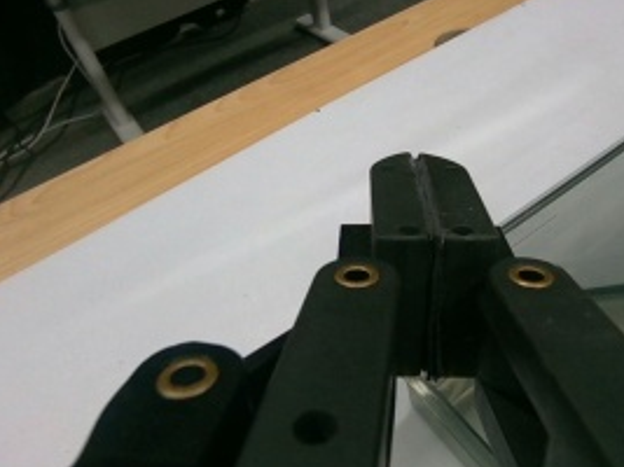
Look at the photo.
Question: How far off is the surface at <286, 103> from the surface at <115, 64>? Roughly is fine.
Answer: Approx. 1.7m.

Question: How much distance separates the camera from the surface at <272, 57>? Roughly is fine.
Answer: Approx. 1.8m.

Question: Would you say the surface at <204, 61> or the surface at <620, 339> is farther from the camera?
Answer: The surface at <204, 61>.

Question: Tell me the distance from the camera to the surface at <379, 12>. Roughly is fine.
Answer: Approx. 1.8m.

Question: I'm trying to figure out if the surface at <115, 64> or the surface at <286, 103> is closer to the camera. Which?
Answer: The surface at <286, 103>.

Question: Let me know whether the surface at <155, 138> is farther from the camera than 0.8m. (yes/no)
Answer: No.

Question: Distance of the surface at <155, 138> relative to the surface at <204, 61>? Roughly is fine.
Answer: Approx. 1.6m.

